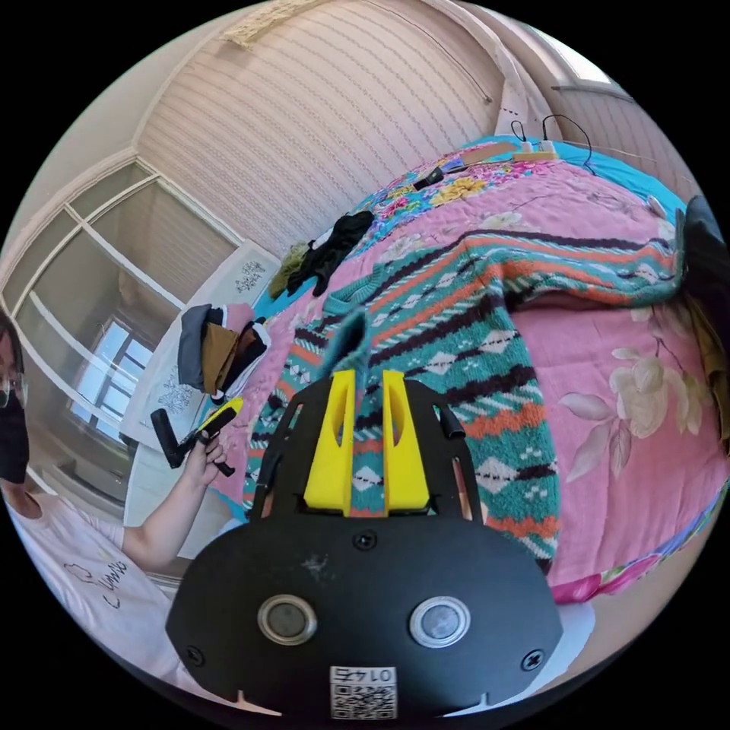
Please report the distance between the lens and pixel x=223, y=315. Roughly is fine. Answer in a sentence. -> It's 68 centimetres away.
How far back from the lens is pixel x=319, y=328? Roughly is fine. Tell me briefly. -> 55 centimetres, roughly.
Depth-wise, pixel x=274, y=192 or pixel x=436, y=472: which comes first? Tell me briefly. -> Pixel x=436, y=472.
